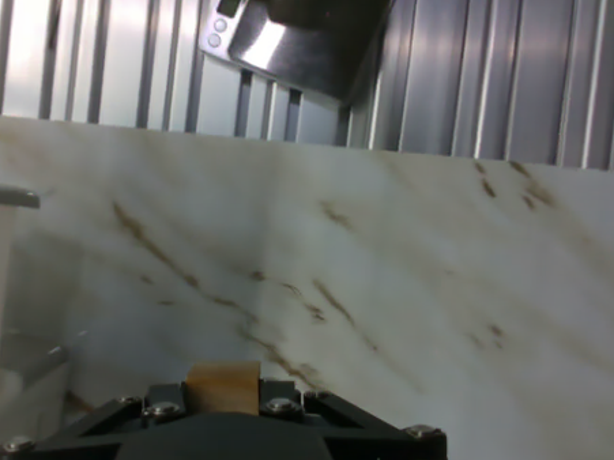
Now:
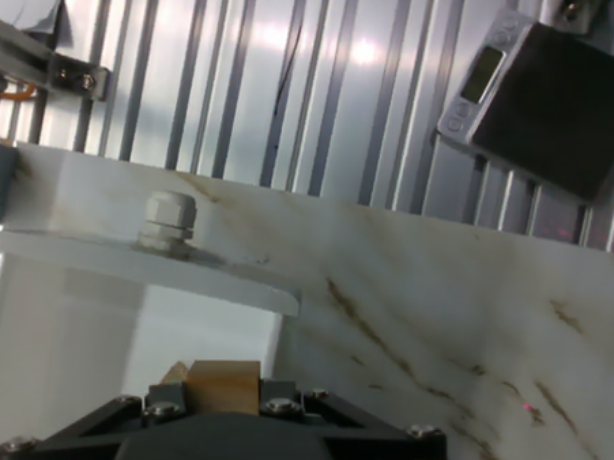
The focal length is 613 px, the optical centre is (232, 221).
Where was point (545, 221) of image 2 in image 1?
[309, 128]
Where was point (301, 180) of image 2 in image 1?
[79, 110]
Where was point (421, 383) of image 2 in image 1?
[208, 295]
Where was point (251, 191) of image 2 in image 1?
[30, 124]
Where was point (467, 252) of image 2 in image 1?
[240, 164]
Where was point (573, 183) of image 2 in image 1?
[326, 86]
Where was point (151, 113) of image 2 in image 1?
out of view
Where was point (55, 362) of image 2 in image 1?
out of view
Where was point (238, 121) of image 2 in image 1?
[12, 59]
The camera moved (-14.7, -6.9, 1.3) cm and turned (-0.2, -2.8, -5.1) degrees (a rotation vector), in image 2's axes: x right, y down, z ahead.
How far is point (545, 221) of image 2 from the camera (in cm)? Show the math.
Same point in image 1: (309, 128)
Lens distortion: small
Without the rotation = (309, 128) rotated by (0.2, 2.8, 5.1) degrees = (348, 134)
Shift in x = 348 - 545 = -197 px
Pixels from centre = 348 - 232 = 116 px
Depth = (focal length * move right - pixels from centre * move ahead) / shift = (613 * (-14.7) - 116 * 1.3) / (-197) = (-9011.1 - 150.8) / (-197) = -9161.9 / (-197) = 46.5 cm
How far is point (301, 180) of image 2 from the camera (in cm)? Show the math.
Same point in image 1: (79, 110)
Lens distortion: small
Without the rotation = (79, 110) rotated by (0.2, 2.8, 5.1) degrees = (121, 97)
Shift in x = 121 - 301 = -180 px
Pixels from centre = 121 - 232 = -111 px
Depth = (focal length * move right - pixels from centre * move ahead) / shift = (613 * (-14.7) - (-111) * 1.3) / (-180) = (-9011.1 - (-144.3)) / (-180) = -8866.8 / (-180) = 49.3 cm
